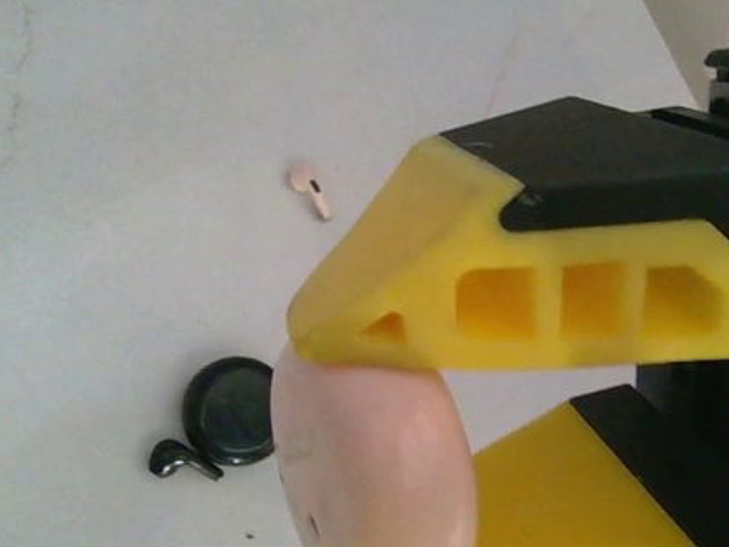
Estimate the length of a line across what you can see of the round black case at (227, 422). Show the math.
Physical size ≈ 4.6 cm
Edges: (226, 359), (228, 464)
Size in the image = √((228 - 226)² + (464 - 359)²) = 105 px
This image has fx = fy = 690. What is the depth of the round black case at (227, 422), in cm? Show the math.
Distance = focal length · physical size / size in the image = 690 · 4.6 / 105 = 30.2 cm
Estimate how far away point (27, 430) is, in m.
0.268
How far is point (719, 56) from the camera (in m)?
0.128
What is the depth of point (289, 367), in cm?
10.0
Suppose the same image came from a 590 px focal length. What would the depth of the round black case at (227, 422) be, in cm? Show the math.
Distance = focal length · physical size / size in the image = 590 · 4.6 / 105 = 25.8 cm
